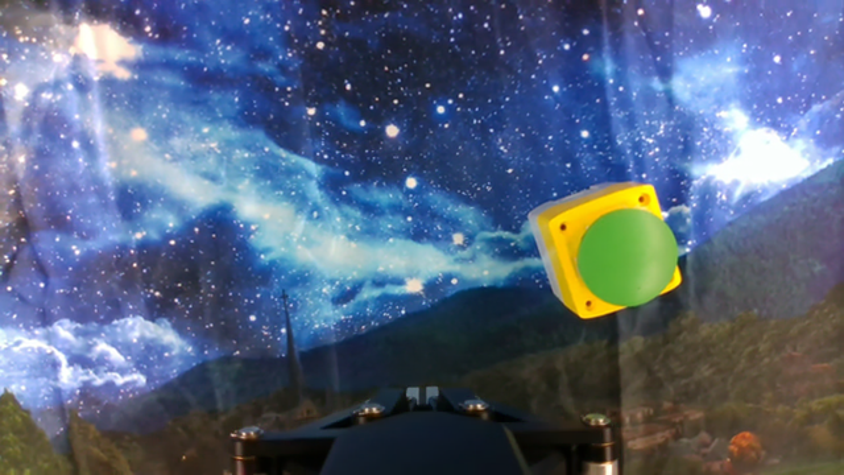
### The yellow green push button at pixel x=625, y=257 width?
56 millimetres

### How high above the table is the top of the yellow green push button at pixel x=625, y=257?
83 millimetres

